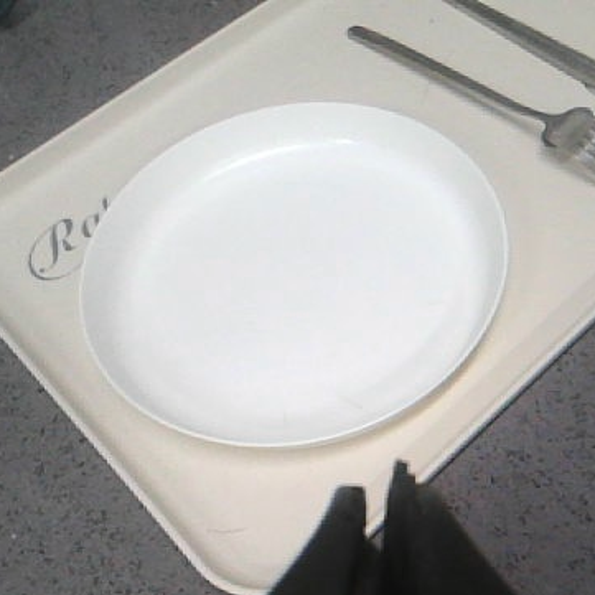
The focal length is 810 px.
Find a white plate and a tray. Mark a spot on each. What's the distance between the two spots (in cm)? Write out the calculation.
White plate: at (295, 272), depth ≈ 36.8 cm
Tray: at (241, 510), depth ≈ 30.9 cm
Offset across the image ≈ 9.8 cm
Depth offset = 36.8 - 30.9 = 5.9 cm
Total distance = sqrt(offset across the image^2 + depth offset^2) = sqrt(9.8^2 + 5.9^2) = 11.4 cm
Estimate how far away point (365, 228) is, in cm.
37.7
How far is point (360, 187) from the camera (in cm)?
39.1
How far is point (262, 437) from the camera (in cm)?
32.2
